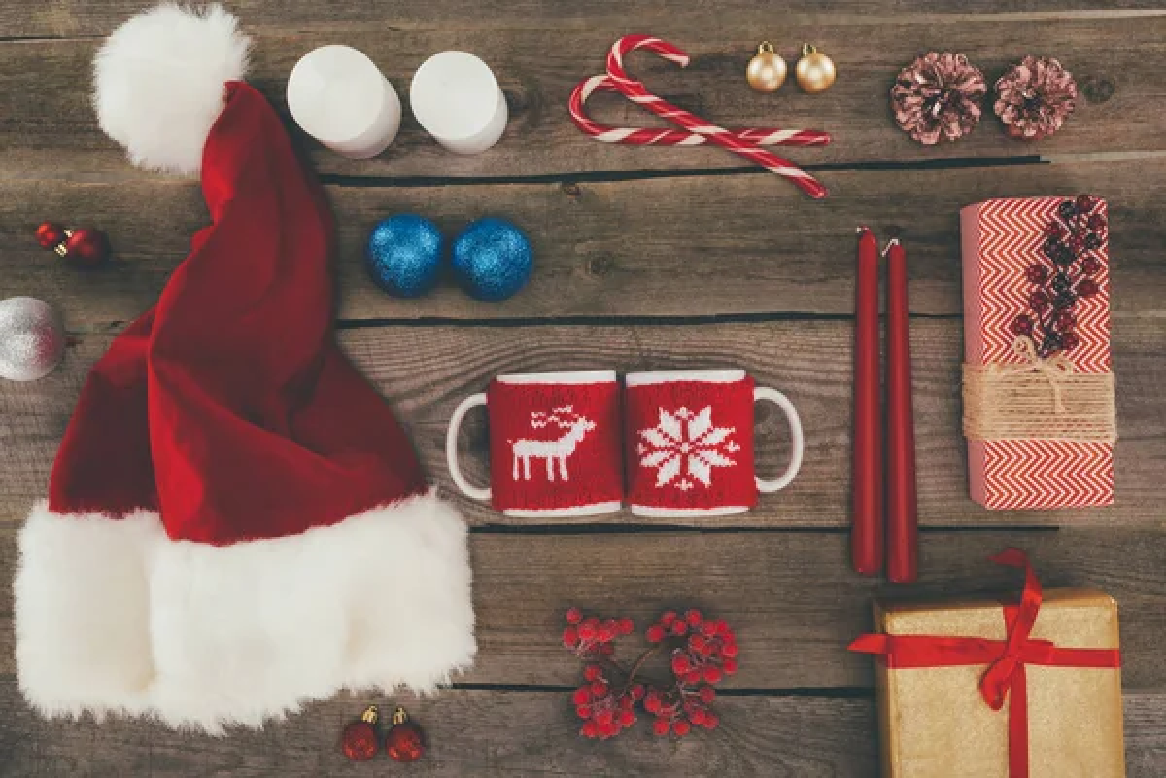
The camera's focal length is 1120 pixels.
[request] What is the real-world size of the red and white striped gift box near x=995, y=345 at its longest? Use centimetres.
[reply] ~20.7 cm
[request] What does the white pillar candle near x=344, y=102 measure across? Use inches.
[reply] ~2.5 in
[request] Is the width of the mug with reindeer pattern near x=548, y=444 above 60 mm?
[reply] yep
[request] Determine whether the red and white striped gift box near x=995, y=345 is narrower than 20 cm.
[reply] yep
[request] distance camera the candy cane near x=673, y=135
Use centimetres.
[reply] ~80.5 cm
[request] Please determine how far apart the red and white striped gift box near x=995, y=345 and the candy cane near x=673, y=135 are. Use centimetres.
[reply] ~26.7 cm
